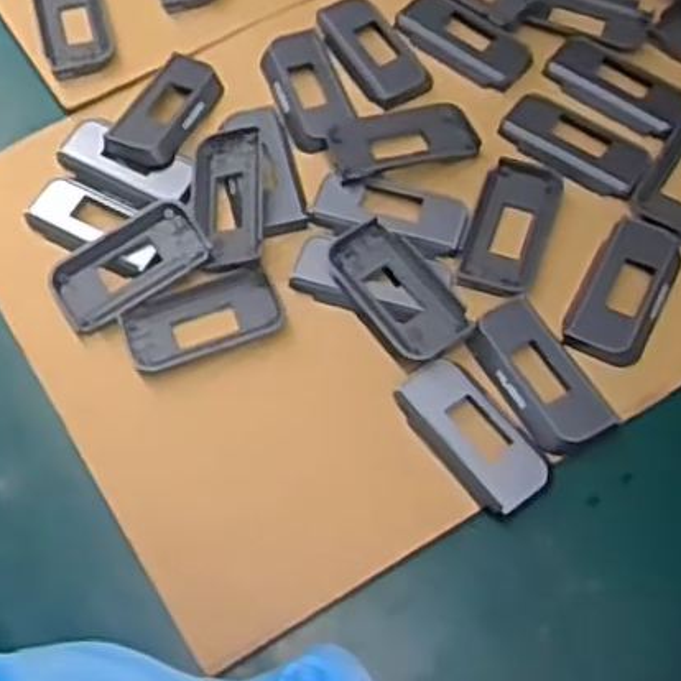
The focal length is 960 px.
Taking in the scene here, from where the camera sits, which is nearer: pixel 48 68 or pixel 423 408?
pixel 423 408

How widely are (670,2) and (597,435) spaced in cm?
26.5

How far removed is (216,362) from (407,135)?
15.8 centimetres

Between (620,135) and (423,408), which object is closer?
(423,408)

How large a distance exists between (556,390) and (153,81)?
271mm

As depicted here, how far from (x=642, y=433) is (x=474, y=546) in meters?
0.09

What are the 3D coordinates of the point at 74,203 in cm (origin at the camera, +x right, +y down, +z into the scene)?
(-13.5, -7.0, 48.4)

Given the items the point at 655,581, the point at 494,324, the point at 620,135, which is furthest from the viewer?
the point at 620,135

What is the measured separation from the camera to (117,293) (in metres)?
0.46

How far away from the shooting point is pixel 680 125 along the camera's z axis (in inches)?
19.94

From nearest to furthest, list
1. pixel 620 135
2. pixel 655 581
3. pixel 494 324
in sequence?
pixel 655 581 < pixel 494 324 < pixel 620 135

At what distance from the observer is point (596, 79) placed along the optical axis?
52.7 centimetres

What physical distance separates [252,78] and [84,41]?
9.7cm

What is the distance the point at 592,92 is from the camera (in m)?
0.52

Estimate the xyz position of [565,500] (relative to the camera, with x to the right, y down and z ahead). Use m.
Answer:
(0.097, 0.070, 0.420)

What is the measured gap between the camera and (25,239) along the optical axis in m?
0.48

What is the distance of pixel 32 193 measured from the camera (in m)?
0.49

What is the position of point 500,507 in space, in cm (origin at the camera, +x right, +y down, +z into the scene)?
(6.7, 7.0, 40.4)

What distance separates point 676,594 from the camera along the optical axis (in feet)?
1.29

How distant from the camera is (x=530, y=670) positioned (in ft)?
1.27

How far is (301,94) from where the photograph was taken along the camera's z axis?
1.701ft

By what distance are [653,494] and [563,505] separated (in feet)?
0.12

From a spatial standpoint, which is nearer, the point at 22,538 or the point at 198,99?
the point at 22,538
